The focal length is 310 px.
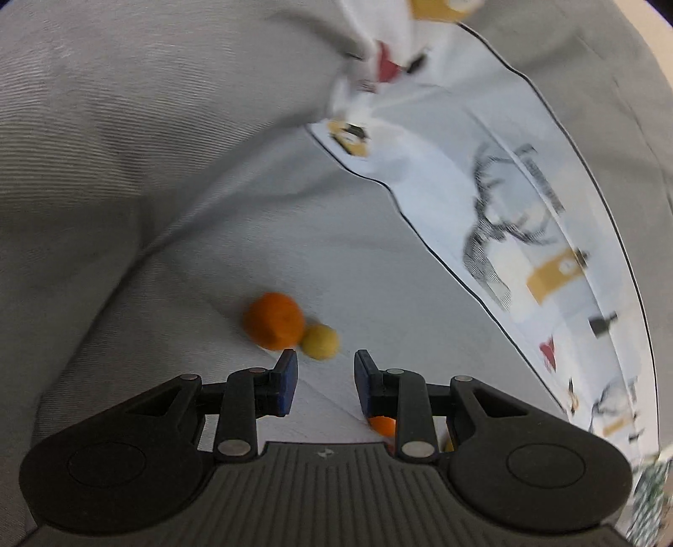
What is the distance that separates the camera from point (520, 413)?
6.9 centimetres

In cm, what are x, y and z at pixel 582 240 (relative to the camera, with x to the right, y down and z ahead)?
(41.1, -6.7, 38.1)

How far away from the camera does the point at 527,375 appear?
1.305 feet

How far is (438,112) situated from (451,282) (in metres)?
0.229

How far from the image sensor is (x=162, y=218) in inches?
6.60

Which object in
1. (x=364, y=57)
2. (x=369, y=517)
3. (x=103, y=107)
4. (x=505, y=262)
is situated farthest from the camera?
(x=505, y=262)

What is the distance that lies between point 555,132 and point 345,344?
387 millimetres

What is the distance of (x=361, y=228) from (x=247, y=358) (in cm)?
16.1

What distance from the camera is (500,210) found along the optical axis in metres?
0.422

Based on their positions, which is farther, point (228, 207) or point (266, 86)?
point (228, 207)

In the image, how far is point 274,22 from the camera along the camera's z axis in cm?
11.3

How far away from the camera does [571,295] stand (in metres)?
0.441

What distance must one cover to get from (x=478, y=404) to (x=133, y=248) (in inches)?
7.53

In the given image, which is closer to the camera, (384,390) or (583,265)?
(384,390)

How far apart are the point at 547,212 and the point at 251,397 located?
0.491 meters

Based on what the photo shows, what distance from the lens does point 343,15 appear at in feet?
0.512

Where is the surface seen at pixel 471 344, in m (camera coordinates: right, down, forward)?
(0.172, 0.076, 0.346)

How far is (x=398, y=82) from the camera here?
0.337 metres

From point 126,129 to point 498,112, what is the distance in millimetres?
416

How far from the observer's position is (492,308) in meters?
0.391

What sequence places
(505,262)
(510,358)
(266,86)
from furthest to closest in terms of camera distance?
(505,262)
(510,358)
(266,86)

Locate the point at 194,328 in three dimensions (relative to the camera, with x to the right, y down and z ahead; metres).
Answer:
(-0.091, 0.031, 0.198)

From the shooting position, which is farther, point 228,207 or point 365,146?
point 365,146
